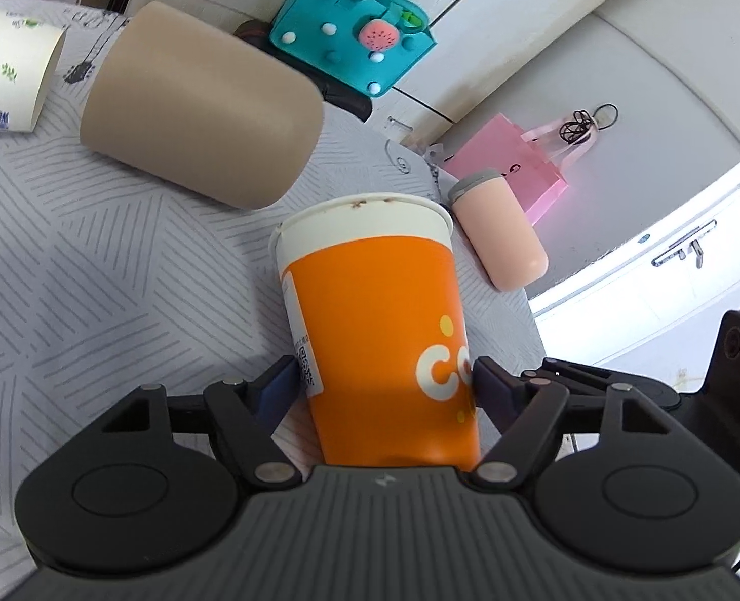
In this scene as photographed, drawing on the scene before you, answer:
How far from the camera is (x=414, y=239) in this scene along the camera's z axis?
136mm

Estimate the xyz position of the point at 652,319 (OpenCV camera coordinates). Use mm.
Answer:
(1050, 92, 1125)

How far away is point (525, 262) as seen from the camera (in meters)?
0.317

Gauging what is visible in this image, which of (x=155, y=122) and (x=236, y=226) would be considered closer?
(x=155, y=122)

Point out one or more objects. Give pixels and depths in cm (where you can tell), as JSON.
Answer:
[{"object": "beige cup", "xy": [201, 104], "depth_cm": 12.3}, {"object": "teal bag", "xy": [353, 32], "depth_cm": 58.3}, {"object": "pink cup", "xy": [500, 230], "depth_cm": 32.3}, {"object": "pink bag", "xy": [509, 164], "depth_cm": 88.2}, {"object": "white leaf-print paper cup", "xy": [9, 73]}]

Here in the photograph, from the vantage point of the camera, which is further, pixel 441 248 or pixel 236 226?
pixel 236 226

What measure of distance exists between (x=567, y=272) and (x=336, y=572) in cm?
89.6

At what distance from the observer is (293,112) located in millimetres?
150

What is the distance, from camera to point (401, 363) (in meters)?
0.128

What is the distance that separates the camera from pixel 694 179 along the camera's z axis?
0.558 meters

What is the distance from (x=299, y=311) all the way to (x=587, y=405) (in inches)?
4.14

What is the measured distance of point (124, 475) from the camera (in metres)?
0.052

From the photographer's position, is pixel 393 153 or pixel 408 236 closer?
pixel 408 236

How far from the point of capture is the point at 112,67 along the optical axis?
0.093m

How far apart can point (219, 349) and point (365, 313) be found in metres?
0.067

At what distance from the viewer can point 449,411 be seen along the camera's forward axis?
12.9 centimetres

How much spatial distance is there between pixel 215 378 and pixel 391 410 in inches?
2.84

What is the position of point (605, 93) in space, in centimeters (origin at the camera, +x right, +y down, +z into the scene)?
(62.4, -53.9, 74.4)
